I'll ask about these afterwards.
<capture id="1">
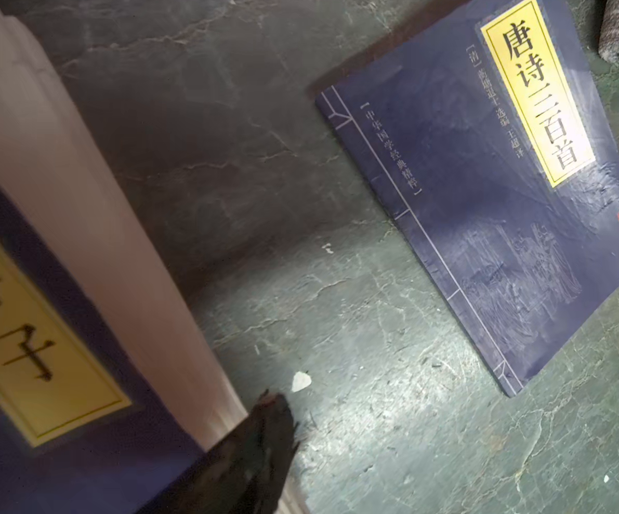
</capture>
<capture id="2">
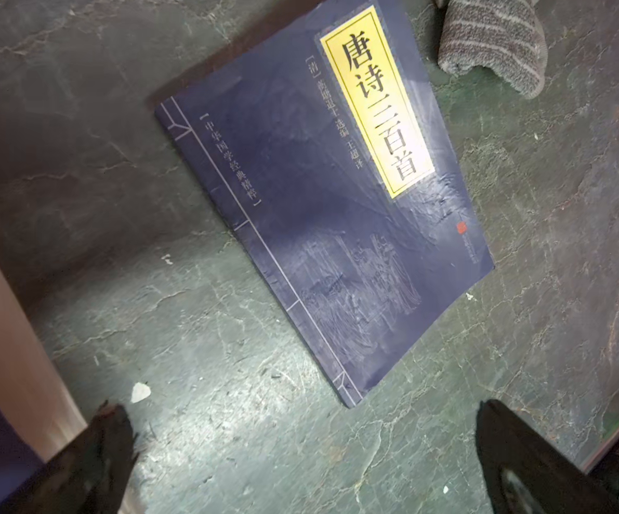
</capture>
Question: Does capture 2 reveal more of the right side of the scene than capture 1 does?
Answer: yes

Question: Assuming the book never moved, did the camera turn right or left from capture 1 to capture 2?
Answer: right

